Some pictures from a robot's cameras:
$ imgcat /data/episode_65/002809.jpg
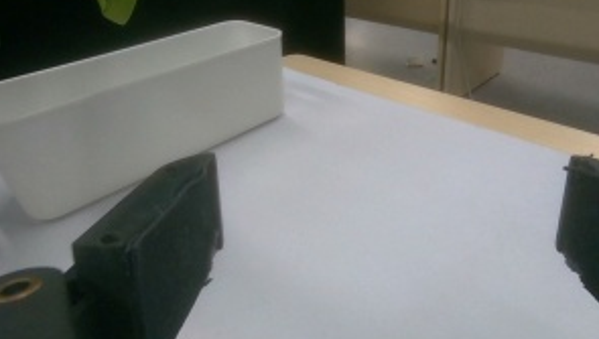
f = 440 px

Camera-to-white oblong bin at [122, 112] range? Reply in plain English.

The depth is 37.7 cm.

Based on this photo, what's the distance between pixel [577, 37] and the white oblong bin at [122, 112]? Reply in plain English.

It comes to 166.1 cm.

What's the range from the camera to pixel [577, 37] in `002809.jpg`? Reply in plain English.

That's 148.4 cm.

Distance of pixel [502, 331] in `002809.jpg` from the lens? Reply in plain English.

The camera is 25.1 cm from pixel [502, 331] in `002809.jpg`.

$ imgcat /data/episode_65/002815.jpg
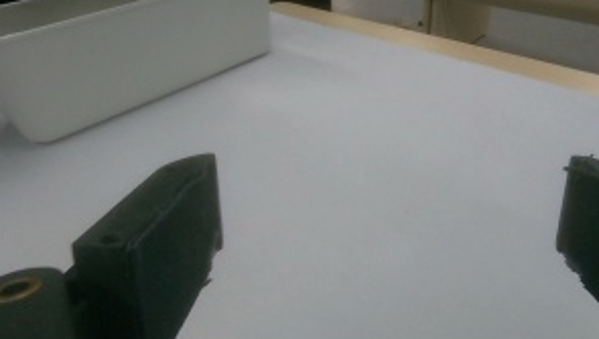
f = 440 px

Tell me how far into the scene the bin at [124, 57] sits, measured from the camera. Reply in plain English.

It's 39.7 cm away.

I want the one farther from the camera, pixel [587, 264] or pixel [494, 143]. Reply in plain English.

I think pixel [494, 143].

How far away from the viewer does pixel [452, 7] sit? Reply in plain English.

Approximately 191.9 cm.

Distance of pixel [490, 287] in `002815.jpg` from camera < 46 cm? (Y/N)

Y.

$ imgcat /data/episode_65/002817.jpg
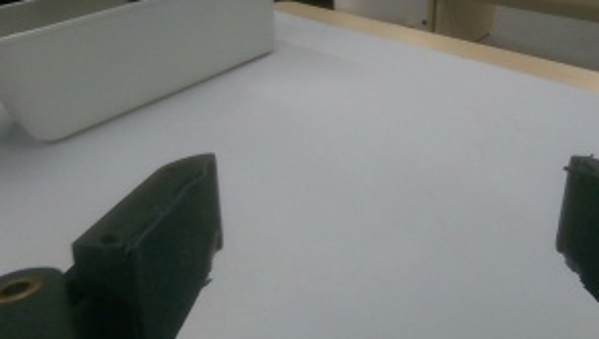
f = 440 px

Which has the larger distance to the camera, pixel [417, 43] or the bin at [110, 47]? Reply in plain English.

Pixel [417, 43] is deeper.

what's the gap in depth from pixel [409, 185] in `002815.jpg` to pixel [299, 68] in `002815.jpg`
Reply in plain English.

That's about 17.0 cm.

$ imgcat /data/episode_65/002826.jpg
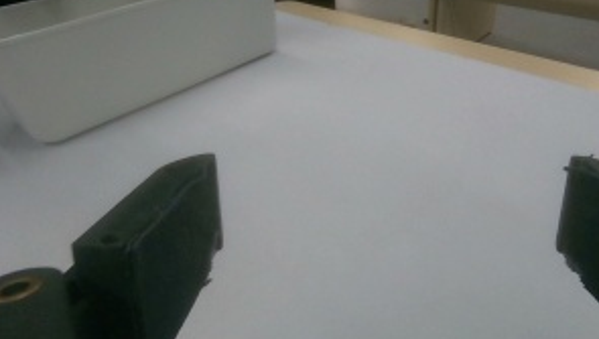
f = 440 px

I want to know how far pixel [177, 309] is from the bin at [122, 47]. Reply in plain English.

Best guess: 36.0 cm.

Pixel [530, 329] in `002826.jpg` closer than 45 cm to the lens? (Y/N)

Y.

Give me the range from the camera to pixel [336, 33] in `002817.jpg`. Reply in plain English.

It's 54.8 cm away.

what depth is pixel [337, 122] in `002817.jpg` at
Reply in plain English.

Close to 38.3 cm.

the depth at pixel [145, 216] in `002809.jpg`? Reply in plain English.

It's roughly 7.4 cm from the lens.

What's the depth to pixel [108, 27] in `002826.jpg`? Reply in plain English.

It's about 37.4 cm away.

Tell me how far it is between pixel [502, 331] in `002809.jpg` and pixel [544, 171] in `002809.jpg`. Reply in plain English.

Close to 18.5 cm.

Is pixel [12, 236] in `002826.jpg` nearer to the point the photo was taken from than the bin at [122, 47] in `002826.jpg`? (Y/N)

Y.

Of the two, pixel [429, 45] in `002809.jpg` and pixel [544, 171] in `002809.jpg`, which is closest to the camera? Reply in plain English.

Pixel [544, 171] in `002809.jpg` sits closer.

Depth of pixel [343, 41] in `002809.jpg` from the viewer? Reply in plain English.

164.8 cm from the camera.

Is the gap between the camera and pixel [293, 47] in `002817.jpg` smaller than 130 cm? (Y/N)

Y.

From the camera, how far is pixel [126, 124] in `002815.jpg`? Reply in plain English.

It's about 41.2 cm away.

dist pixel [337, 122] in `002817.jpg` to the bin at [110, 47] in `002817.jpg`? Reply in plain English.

Around 20.1 cm.

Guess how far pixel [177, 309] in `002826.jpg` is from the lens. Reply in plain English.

Close to 7.7 cm.

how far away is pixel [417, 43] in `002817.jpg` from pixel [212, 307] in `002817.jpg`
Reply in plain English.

That's roughly 43.3 cm.

